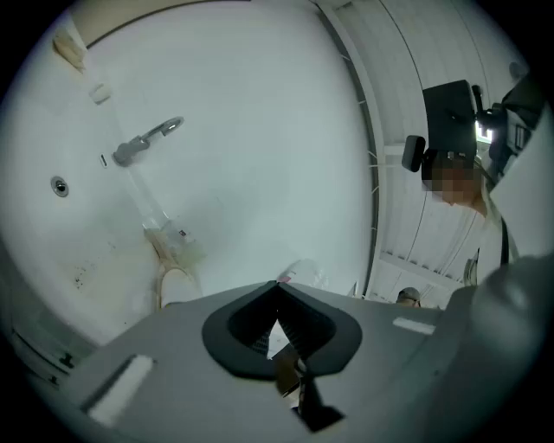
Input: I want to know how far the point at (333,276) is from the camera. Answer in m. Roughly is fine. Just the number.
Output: 1.34
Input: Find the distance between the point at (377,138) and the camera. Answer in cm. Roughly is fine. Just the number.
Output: 113
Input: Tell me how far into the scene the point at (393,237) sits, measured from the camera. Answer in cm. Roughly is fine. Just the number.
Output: 175
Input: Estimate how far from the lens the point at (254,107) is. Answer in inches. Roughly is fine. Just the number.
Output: 20
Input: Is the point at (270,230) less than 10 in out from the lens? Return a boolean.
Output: False
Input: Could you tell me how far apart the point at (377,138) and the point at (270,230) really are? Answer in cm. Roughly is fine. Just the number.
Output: 160
